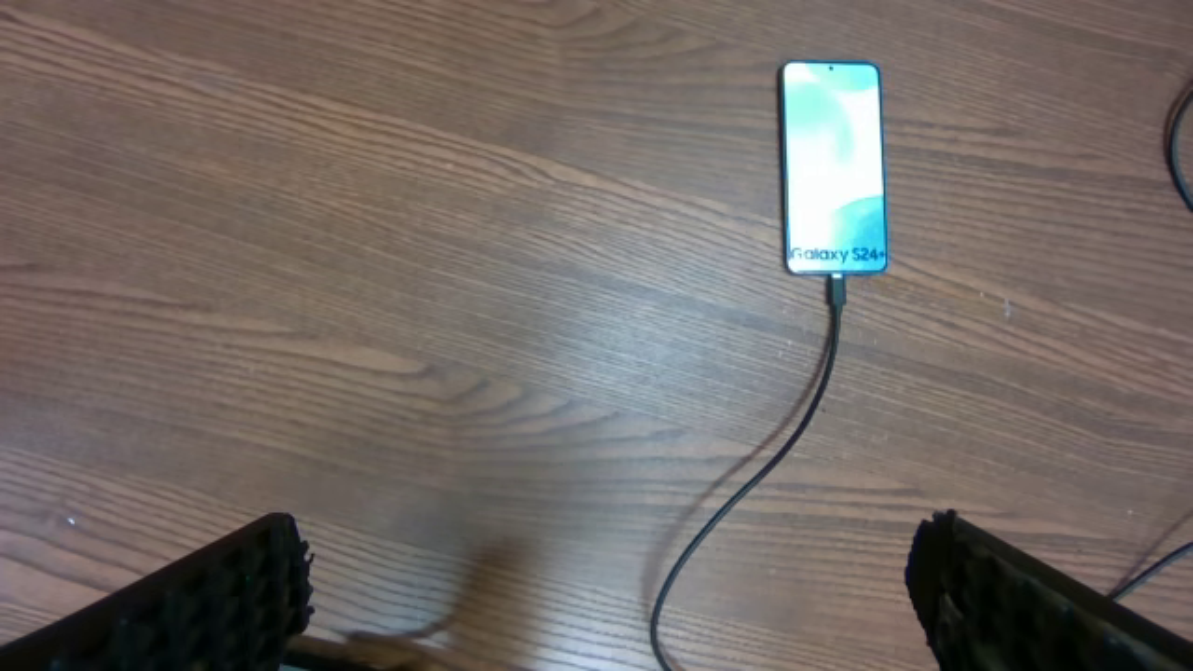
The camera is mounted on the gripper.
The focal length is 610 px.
the phone located at 834,164 real-world length: 15.5 centimetres
the phone located at 834,164 depth (from camera): 43.6 centimetres
the phone located at 834,164 grasp width: 7.5 centimetres
